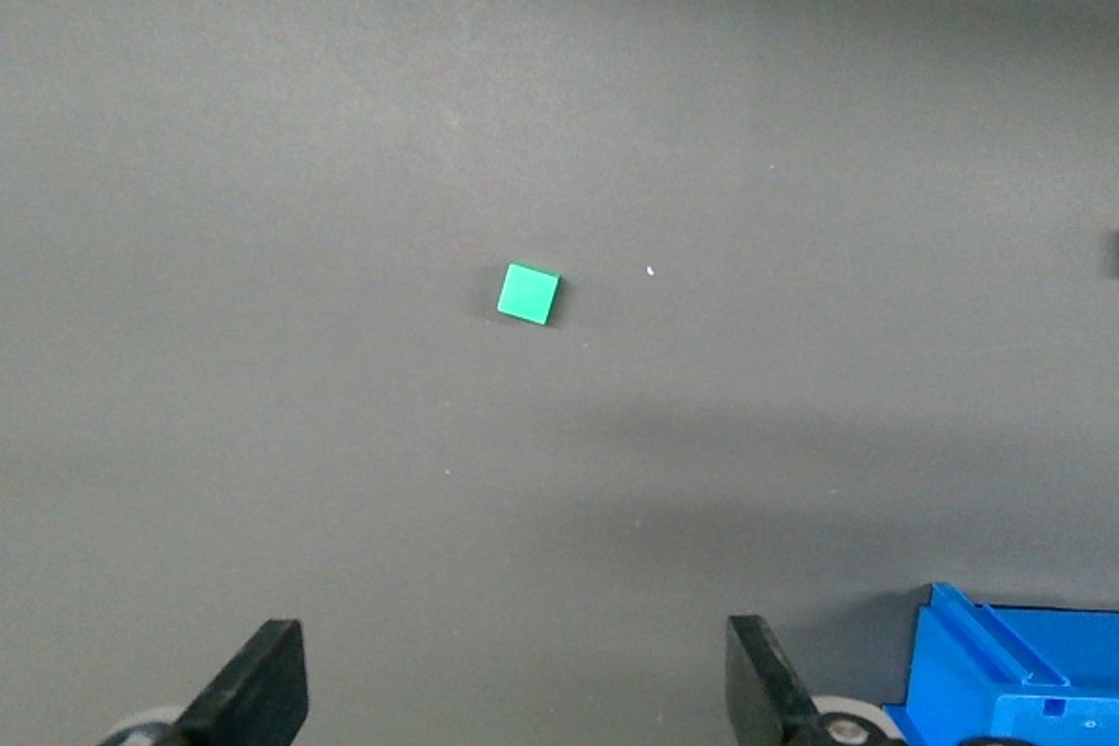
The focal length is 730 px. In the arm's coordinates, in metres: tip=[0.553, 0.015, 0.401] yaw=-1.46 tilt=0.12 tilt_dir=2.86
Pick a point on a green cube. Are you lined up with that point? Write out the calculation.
Green cube: pixel (530, 290)
Where the gripper would land: (573, 371)
Error right in the picture ≈ -0.031 m
Error up in the picture ≈ 0.064 m
Picture right, in the arm's axes = (cos(yaw), sin(yaw)) = (cos(-1.46), sin(-1.46)) = (0.111, -0.994)
Picture up, in the arm's axes = (-sin(yaw), cos(yaw)) = (0.994, 0.111)
Move = error right × picture right + error up × picture up = -0.031 × (0.111, -0.994) + 0.064 × (0.994, 0.111) = (0.060, 0.038) m
Target = tip + move = (0.553, 0.015) + (0.060, 0.038) = (0.613, 0.053) m
Length of the move = √(0.060² + 0.038²) = 0.071 m
Lined up (within 0.02 m)? 0.071 ≥ 0.02, so no
